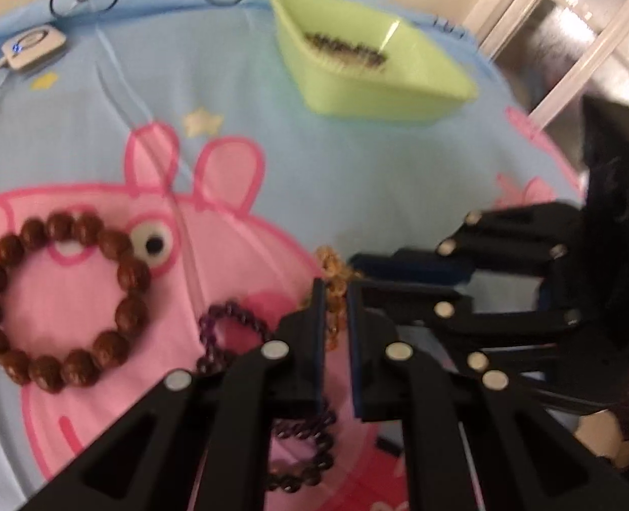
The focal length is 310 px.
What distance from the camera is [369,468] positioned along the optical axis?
0.124 metres

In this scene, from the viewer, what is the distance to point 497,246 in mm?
139

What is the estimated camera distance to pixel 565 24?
13.62 inches

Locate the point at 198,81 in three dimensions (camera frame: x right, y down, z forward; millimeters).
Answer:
(-90, -128, 197)

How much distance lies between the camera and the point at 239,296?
0.472 feet

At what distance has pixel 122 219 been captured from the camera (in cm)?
13.8

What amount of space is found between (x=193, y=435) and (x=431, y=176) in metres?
0.234

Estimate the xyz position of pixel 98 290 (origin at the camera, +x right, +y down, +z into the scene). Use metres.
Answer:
(-0.100, 0.019, 0.120)

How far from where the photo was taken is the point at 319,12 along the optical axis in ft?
0.845

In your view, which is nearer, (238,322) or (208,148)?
(238,322)

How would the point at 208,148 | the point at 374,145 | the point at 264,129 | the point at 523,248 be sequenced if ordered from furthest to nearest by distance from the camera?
the point at 374,145 → the point at 264,129 → the point at 208,148 → the point at 523,248

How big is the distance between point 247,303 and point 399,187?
134 millimetres

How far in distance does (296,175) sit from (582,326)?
0.582 ft

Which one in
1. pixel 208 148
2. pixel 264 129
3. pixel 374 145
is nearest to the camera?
pixel 208 148

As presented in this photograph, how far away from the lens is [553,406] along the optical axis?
0.084 meters

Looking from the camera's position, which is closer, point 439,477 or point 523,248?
point 439,477

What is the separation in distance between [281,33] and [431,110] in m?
0.144

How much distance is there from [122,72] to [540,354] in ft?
1.028

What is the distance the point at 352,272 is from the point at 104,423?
140 mm

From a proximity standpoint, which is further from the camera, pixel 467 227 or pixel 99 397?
pixel 467 227

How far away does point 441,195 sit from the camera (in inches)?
8.83

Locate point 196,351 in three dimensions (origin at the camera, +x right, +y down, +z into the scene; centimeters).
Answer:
(-5.2, 4.3, 12.6)

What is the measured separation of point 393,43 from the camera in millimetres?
293
